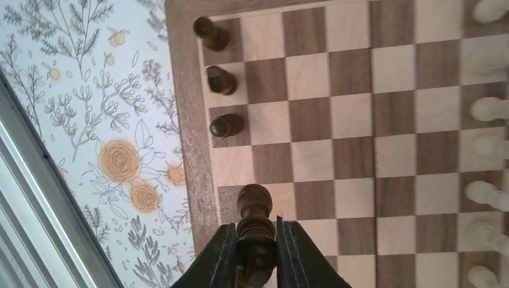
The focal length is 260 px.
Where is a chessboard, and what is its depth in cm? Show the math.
Pixel: (358, 92)
Edges: (207, 144), (472, 144)
Size in the image = 472 - 207 = 265 px
True size: about 19.0 cm
Distance = focal length * true size / size in the image = 260 * 19.0 / 265 = 18.6 cm
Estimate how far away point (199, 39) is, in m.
0.188
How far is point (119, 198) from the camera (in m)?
0.240
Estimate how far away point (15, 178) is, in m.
0.242
